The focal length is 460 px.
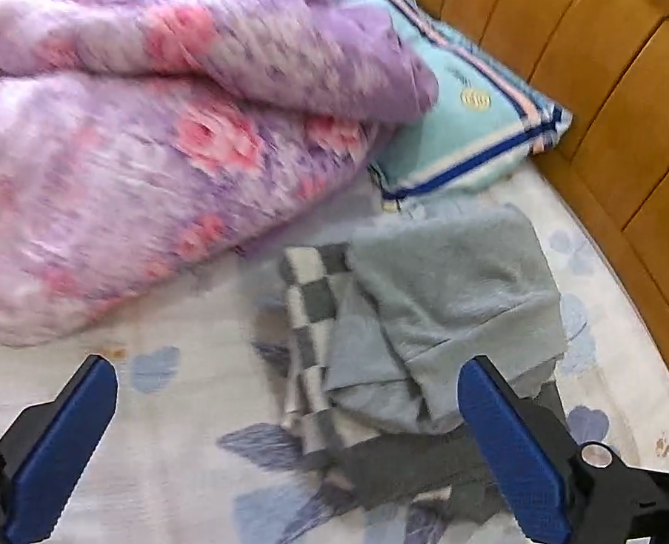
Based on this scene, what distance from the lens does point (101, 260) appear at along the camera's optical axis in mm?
506

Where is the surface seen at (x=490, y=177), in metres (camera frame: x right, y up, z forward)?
(0.296, 0.172, 0.812)

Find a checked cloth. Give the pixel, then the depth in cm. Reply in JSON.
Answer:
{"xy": [309, 307], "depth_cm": 51.3}

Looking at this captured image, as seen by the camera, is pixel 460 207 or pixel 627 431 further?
pixel 460 207

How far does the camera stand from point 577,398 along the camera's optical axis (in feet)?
1.977

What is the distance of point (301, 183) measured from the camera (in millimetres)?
614

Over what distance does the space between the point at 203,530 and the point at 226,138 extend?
485 mm

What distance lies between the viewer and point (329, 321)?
1.672 ft

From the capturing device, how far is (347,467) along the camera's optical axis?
0.455 meters

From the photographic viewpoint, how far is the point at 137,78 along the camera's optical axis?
1.902 feet

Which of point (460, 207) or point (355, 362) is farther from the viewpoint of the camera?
point (460, 207)

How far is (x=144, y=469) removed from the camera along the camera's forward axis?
0.458 meters

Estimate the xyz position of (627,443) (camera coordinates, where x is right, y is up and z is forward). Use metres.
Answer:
(0.464, -0.275, 0.568)

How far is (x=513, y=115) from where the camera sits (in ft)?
2.623

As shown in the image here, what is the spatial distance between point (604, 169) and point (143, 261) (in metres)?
0.793

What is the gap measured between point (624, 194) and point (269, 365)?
676 mm

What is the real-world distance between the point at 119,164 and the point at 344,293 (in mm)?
327

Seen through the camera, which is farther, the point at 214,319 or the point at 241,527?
the point at 214,319
